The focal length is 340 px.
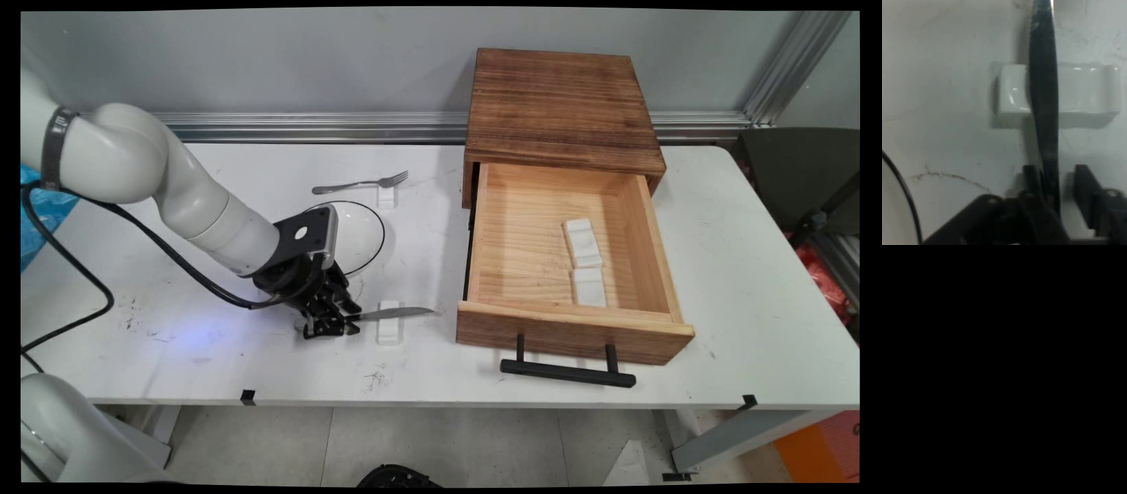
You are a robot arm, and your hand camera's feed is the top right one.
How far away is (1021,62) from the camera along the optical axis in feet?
0.731

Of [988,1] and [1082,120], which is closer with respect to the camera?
[1082,120]

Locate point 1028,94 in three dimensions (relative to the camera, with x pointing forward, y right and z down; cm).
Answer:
(19.8, 1.4, -1.7)

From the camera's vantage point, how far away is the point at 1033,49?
20.1 cm

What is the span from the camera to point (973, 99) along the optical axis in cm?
21.6

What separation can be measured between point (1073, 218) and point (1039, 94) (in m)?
0.077

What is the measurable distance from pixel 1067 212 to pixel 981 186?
5.3 cm

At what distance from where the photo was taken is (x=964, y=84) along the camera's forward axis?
8.61 inches

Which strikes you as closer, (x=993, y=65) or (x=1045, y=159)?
(x=1045, y=159)

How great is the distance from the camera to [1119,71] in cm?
20.5

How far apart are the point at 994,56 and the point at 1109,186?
0.110 meters

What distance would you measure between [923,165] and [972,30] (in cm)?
9.5

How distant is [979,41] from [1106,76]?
8.5 cm

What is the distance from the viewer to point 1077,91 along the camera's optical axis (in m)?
0.200

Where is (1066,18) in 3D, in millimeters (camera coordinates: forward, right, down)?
(230, 42, -70)

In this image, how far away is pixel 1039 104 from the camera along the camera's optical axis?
0.640 ft

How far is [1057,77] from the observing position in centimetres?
19.9

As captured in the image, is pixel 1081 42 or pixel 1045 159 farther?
pixel 1081 42

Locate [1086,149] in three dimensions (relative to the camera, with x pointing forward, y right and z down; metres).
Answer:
(0.211, 0.051, 0.017)

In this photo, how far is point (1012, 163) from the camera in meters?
0.208

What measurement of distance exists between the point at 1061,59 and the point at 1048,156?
0.069 metres
